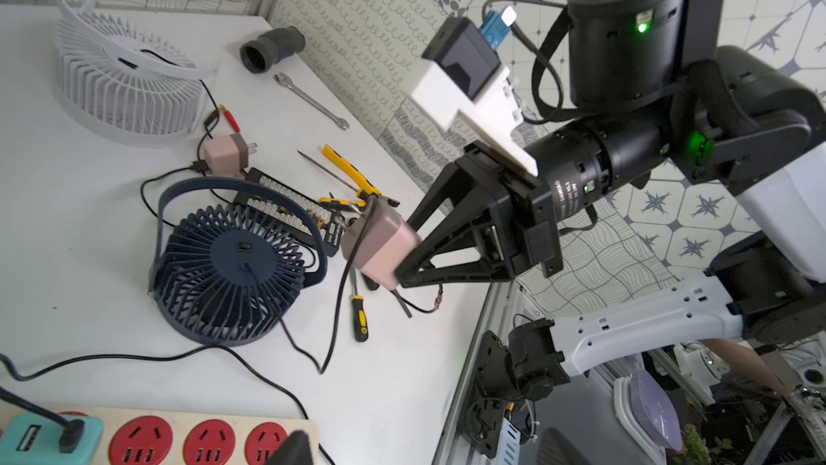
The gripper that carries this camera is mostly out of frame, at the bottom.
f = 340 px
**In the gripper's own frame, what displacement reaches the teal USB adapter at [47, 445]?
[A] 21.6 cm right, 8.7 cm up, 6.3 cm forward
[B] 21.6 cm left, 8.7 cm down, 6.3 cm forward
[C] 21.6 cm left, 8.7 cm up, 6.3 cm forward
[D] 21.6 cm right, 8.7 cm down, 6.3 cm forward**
[B] 21.6 cm left, 8.7 cm down, 6.3 cm forward

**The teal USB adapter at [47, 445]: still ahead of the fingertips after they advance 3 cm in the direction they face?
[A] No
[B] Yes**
[B] Yes

